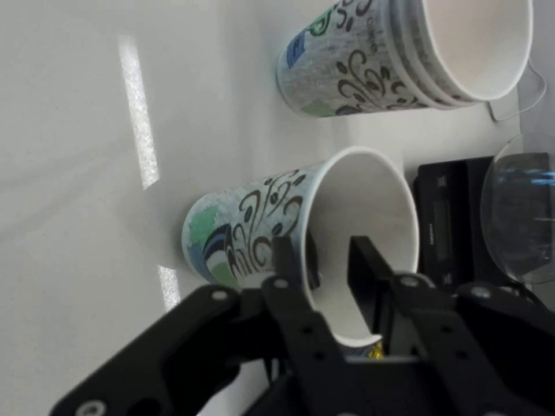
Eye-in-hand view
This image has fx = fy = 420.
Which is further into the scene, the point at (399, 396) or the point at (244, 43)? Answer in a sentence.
Of the point at (399, 396) and the point at (244, 43), the one farther from the camera is the point at (244, 43).
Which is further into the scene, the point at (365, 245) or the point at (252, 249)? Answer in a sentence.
Of the point at (365, 245) and the point at (252, 249), the one farther from the camera is the point at (252, 249).
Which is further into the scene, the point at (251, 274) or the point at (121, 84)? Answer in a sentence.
Of the point at (251, 274) and the point at (121, 84), the one farther from the camera is the point at (121, 84).
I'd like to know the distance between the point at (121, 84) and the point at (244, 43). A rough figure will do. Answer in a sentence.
The vector from the point at (121, 84) to the point at (244, 43) has a length of 4 inches.
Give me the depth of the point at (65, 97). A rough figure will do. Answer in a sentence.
From the lens, the point at (65, 97) is about 9 inches away.
